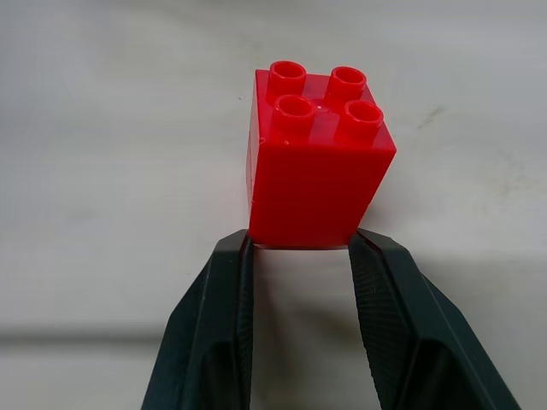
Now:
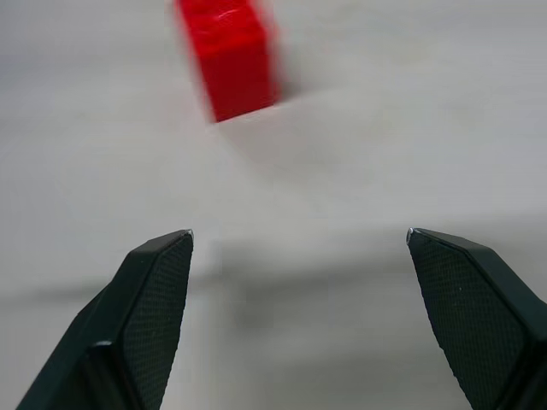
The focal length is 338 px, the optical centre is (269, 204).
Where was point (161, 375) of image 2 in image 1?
on the gripper
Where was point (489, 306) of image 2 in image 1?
on the gripper
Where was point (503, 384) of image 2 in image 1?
on the gripper
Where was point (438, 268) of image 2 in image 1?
on the gripper
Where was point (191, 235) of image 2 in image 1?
on the gripper
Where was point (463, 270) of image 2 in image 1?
on the gripper
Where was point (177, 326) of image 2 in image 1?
on the gripper
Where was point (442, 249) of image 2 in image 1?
on the gripper
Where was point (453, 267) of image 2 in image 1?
on the gripper
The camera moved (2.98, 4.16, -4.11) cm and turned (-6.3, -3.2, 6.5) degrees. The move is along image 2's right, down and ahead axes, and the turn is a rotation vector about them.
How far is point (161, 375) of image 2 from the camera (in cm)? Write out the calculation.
Match in image 1: it moves with the camera, so can't triangulate
Depth by eye ~ 7.3 cm
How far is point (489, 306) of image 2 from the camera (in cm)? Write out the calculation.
Match in image 1: it moves with the camera, so can't triangulate
Depth by eye ~ 6.6 cm
